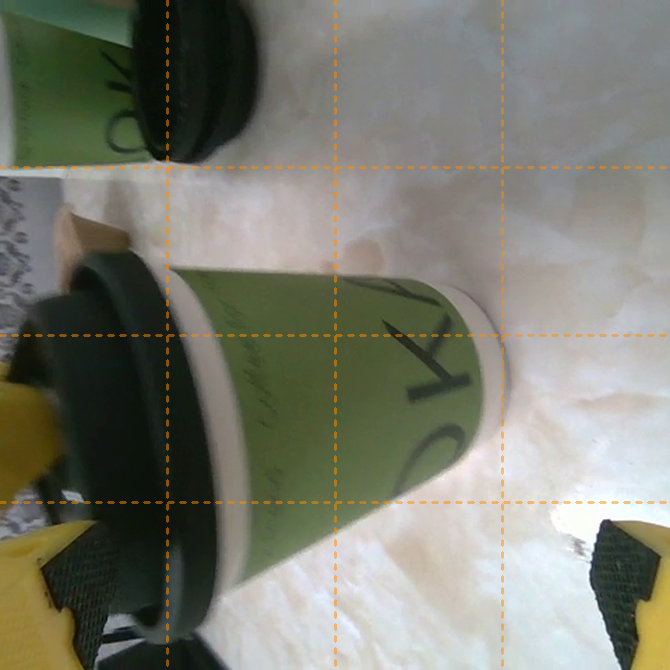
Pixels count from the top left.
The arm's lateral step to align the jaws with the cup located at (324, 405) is 0.006m left.
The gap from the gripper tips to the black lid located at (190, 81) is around 0.218m.
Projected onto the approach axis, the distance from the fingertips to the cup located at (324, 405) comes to 0.031m.
